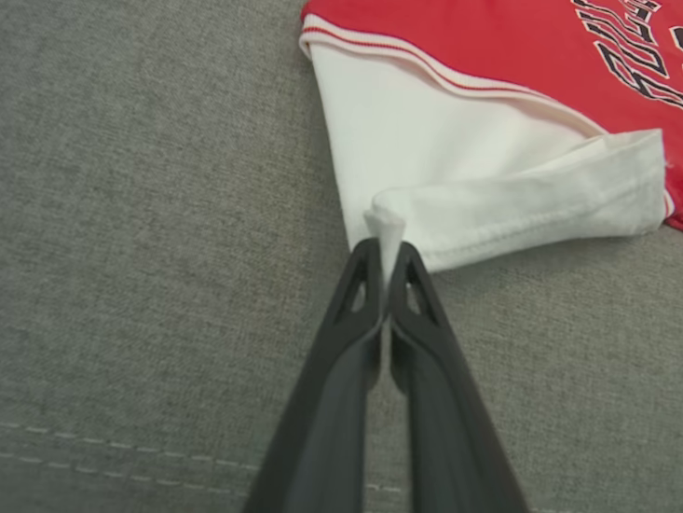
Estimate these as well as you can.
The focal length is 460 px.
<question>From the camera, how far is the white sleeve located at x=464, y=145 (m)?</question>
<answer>From the lens, the white sleeve located at x=464, y=145 is about 0.160 meters away.</answer>
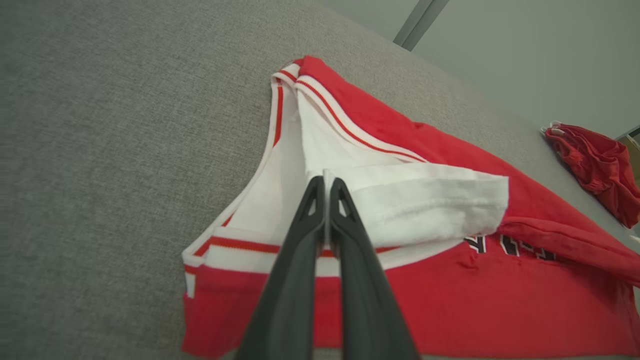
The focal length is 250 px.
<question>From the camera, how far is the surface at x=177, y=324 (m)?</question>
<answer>From the lens, the surface at x=177, y=324 is about 0.102 meters away.</answer>
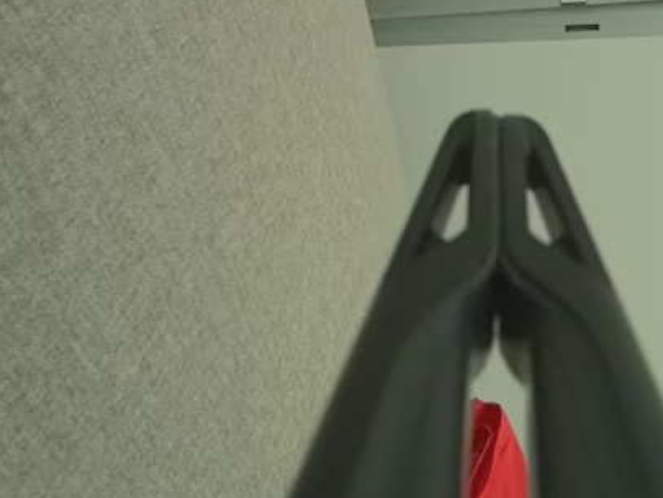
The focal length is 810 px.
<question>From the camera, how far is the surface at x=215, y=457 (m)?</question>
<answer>From the lens, the surface at x=215, y=457 is about 0.286 meters away.</answer>
